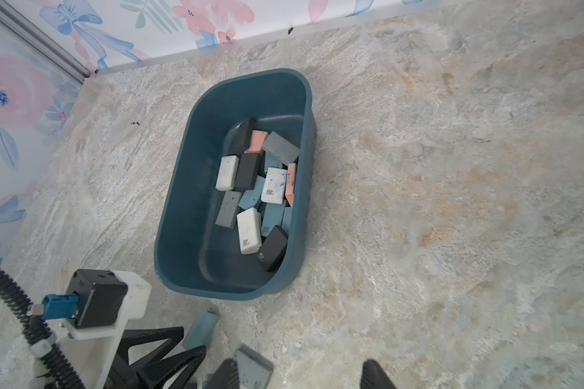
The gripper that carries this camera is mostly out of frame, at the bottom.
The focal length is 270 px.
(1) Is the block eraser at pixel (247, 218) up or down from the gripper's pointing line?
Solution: To aim directly at the block eraser at pixel (247, 218), the end effector must shift, in its own frame, down.
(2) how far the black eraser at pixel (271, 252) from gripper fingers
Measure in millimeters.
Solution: The gap between the jaw tips and the black eraser at pixel (271, 252) is about 205 mm.
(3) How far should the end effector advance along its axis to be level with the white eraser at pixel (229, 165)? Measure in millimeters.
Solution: Counting only the direction the gripper points, the white eraser at pixel (229, 165) is ahead of the jaw tips by 295 mm.
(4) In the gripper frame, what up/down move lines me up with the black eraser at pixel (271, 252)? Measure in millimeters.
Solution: For the arm to point straight at the black eraser at pixel (271, 252), its up/down shift in the gripper frame is 73 mm down.
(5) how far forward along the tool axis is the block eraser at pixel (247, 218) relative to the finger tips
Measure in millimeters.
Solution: Along the gripper's pointing direction, the block eraser at pixel (247, 218) lies ahead of the fingertips by 219 mm.
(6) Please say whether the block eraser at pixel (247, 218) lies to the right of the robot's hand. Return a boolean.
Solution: False
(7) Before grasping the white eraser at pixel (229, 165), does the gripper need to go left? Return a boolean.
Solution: True
